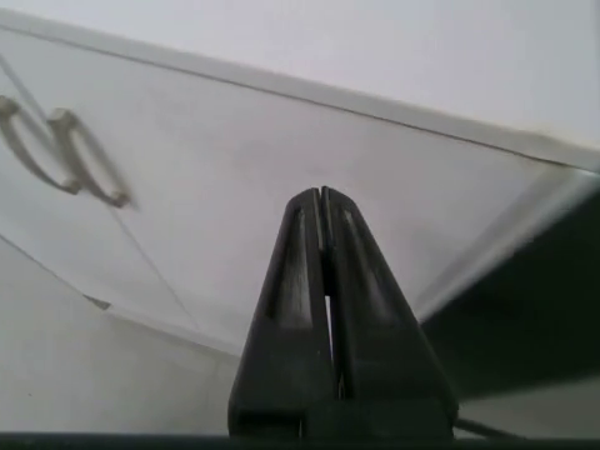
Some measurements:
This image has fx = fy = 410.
Input: Compare the depth of the surface at x=160, y=424 and the handles seen at x=73, y=153. Which is farther?
Output: The surface at x=160, y=424
Input: Say whether the surface at x=85, y=423 sits closer to the lens than the surface at x=165, y=40 does.
Output: No
Input: What's the depth of the surface at x=314, y=61 in this frame, in centimetres?
Output: 22.7 centimeters
